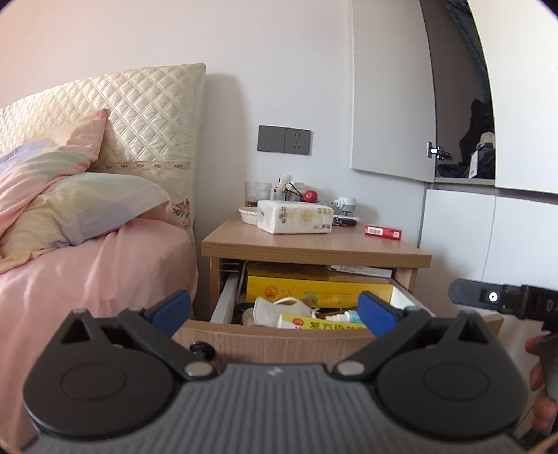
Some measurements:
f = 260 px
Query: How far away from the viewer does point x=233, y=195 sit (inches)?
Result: 32.3 inches.
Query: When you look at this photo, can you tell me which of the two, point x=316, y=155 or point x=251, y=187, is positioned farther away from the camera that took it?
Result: Point x=316, y=155.
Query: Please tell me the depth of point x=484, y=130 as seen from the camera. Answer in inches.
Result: 27.2 inches.
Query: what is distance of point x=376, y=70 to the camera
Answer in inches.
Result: 29.5 inches.
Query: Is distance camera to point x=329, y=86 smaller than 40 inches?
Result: Yes.
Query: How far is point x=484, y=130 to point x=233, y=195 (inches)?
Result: 38.7 inches.
